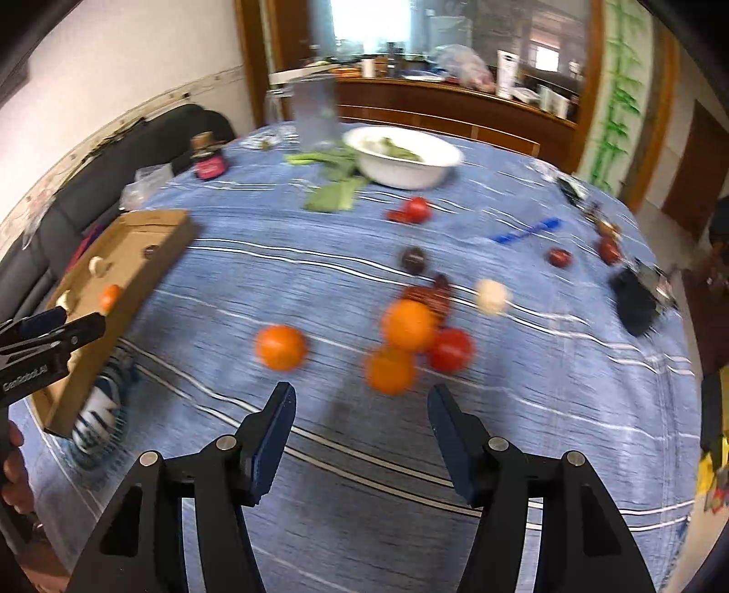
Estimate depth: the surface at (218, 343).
Approximately 20.7 cm

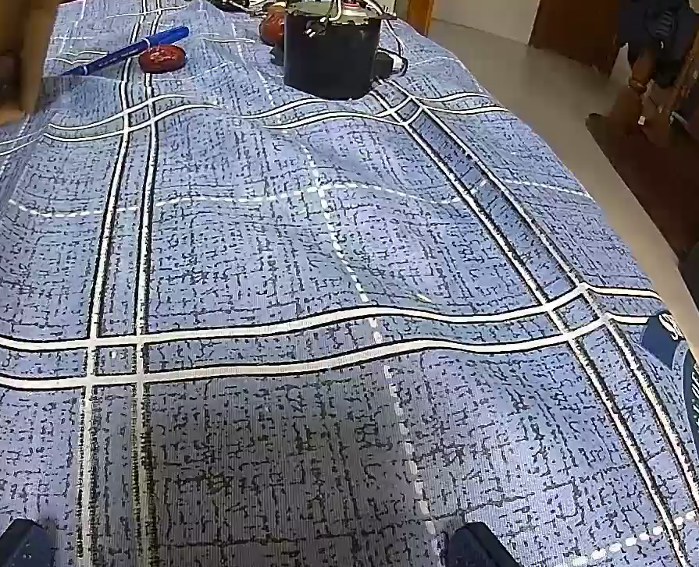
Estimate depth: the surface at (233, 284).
Approximately 15.7 cm

